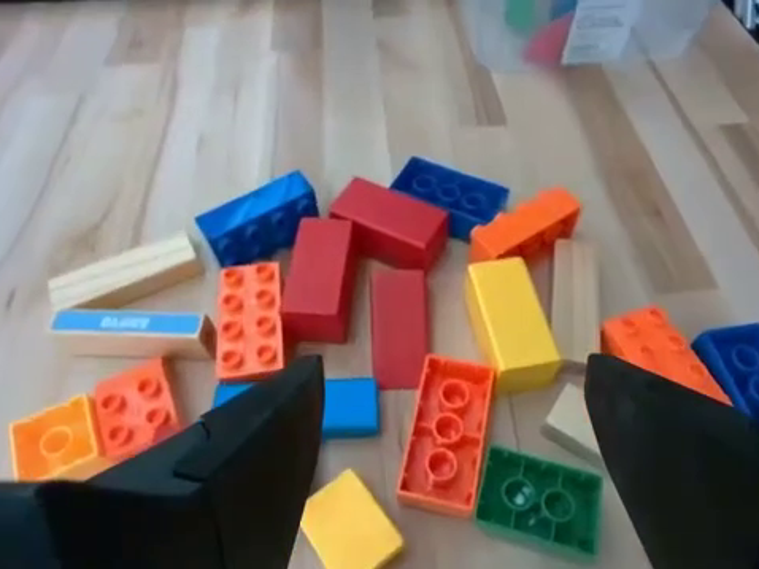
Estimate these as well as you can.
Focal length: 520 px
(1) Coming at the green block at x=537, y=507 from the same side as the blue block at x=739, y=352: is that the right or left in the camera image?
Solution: Right.
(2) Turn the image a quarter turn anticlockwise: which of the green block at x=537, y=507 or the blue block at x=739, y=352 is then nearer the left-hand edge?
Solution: The blue block.
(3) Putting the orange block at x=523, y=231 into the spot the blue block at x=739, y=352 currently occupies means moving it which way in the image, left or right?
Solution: Right.
